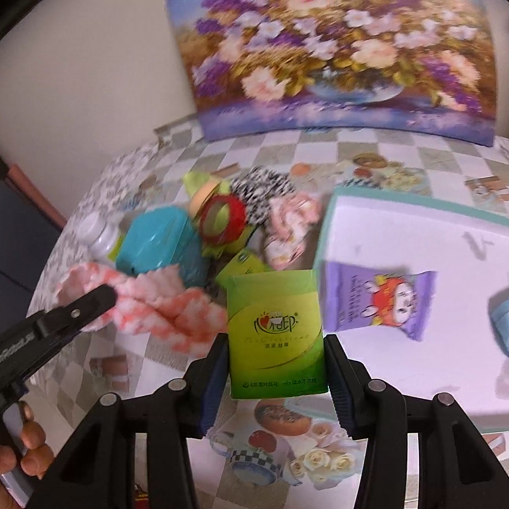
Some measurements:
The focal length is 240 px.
Given that the tray at 477,251 won't move, must the purple wipes pack at 360,296 go left or right to reach it?
Answer: right
is the tray at 477,251 left or right of the green tissue pack at 275,324 in this picture?
Answer: right
From this view, does the green tissue pack at 275,324 appear wider than 28 mm? Answer yes or no.
Answer: Yes
which direction in depth does the green tissue pack at 275,324 travel to get to the tray at 477,251: farther from the camera or closer to it?
Answer: farther
The purple wipes pack at 360,296 is fixed in place. Closer to the camera or farther from it: which way does the green tissue pack at 275,324 have to go to reach it?
Answer: farther
